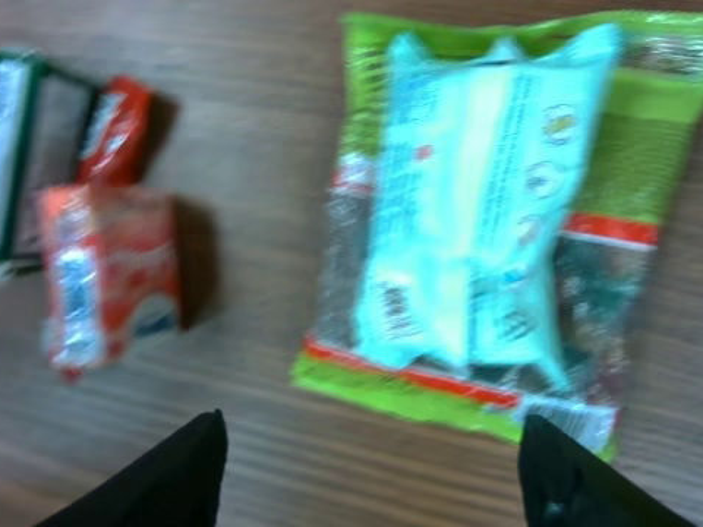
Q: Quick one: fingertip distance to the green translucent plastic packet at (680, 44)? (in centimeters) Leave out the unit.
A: 17.3
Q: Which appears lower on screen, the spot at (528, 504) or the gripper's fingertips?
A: the spot at (528, 504)
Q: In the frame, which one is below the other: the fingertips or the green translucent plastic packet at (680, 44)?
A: the fingertips
